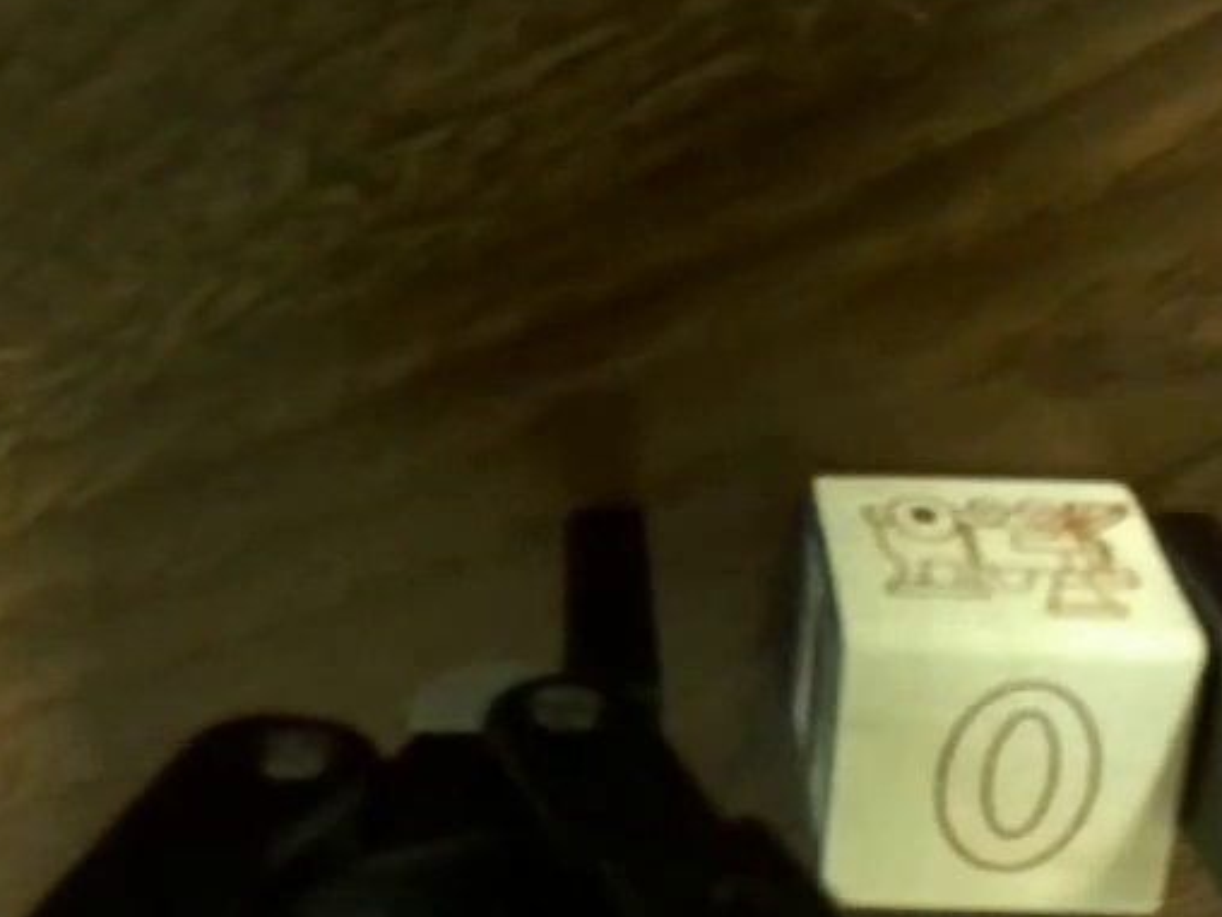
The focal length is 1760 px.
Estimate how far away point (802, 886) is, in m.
0.097
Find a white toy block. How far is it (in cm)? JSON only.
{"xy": [1001, 648], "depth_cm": 14.5}
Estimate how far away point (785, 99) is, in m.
0.155
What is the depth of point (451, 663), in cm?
18.0
